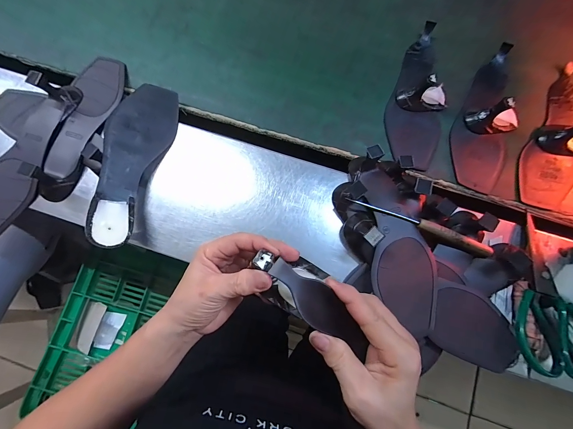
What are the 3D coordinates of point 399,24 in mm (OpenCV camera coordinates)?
(204, -343, 501)

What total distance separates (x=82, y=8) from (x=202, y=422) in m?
0.677

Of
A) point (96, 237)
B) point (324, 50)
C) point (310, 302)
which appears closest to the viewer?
point (310, 302)

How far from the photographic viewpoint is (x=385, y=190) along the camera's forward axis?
1.297 feet

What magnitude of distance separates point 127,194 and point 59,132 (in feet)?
0.516

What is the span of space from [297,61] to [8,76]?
0.488 m

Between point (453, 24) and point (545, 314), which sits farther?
point (453, 24)

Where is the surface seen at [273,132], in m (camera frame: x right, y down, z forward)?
(-0.021, -0.134, 0.455)

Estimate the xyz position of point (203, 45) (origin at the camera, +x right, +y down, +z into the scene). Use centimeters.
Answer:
(-14.5, -29.7, 48.7)

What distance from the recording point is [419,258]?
0.364 meters

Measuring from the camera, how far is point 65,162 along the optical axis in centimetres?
40.9

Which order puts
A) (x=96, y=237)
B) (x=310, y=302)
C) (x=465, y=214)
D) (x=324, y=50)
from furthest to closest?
(x=324, y=50), (x=465, y=214), (x=96, y=237), (x=310, y=302)

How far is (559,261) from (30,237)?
35.18 inches

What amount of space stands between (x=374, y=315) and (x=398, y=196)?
0.213 metres

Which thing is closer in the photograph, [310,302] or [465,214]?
[310,302]

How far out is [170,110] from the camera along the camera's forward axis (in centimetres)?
43.4

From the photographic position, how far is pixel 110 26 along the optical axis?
1.617 ft

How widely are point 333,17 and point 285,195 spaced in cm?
34.8

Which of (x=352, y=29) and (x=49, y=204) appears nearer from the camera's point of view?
(x=49, y=204)

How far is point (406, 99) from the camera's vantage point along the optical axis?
0.452 metres

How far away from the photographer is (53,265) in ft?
2.700

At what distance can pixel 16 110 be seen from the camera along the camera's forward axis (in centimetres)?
43.6

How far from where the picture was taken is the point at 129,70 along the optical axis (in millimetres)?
475
